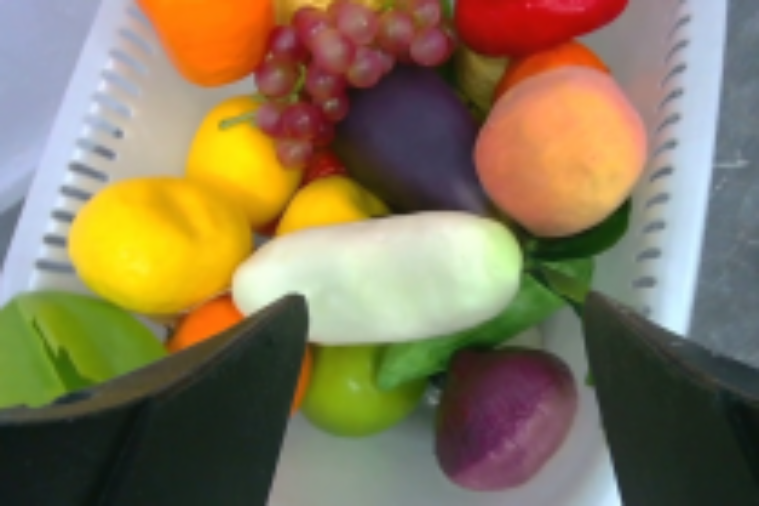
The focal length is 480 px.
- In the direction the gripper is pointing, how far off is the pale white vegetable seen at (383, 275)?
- approximately 0.036 m
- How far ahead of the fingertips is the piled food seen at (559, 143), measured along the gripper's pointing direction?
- approximately 0.070 m
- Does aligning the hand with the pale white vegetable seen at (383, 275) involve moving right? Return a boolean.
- false
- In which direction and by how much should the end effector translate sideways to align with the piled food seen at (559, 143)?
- 0.046 m to the right
